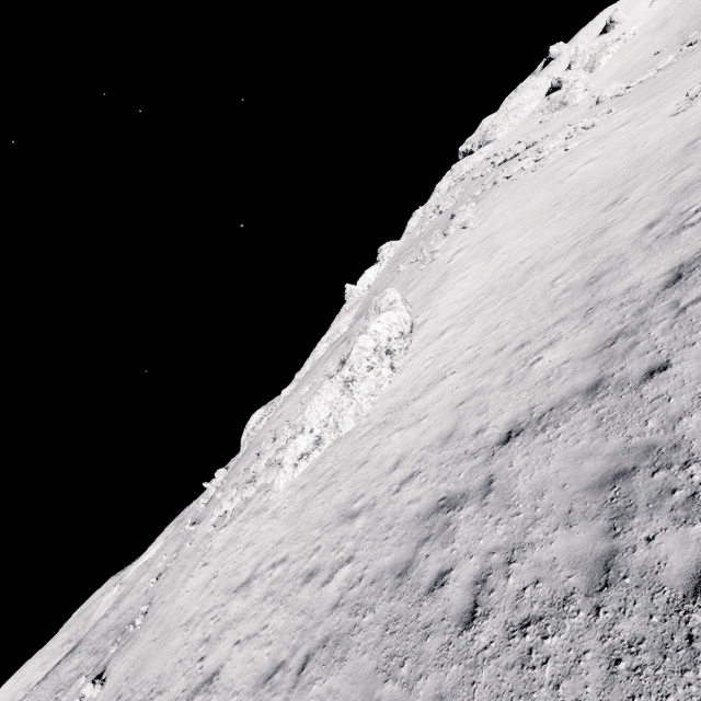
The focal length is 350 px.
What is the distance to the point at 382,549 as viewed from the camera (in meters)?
8.85

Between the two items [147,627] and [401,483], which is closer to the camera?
[401,483]

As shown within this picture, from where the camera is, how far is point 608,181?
17859mm

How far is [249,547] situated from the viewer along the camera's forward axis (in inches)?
608

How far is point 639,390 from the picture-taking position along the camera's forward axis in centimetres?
673

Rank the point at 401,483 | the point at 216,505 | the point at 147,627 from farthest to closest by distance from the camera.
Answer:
the point at 216,505
the point at 147,627
the point at 401,483

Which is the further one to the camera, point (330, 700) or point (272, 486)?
point (272, 486)

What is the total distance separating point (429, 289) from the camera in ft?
78.0

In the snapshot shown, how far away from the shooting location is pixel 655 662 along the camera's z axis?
12.0ft

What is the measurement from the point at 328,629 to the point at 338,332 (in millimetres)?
25509

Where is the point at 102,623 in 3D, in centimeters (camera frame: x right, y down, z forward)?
(-5127, 5648, 7244)

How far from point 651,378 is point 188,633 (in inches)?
680

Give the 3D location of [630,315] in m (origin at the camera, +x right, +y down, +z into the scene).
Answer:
(7.06, -0.87, 8.84)

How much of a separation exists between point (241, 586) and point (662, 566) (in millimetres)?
13475

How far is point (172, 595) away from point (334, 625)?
14.8m

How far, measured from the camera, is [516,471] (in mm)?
7484

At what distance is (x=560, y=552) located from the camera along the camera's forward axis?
537 cm

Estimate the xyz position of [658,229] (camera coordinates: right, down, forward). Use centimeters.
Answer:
(997, -391, 1134)

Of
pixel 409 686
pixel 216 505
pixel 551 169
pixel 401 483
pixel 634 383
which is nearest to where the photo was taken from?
pixel 409 686

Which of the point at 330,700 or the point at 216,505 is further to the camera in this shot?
the point at 216,505

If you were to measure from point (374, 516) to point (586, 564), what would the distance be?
245 inches

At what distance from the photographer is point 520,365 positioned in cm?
1077

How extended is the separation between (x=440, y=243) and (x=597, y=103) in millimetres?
24592
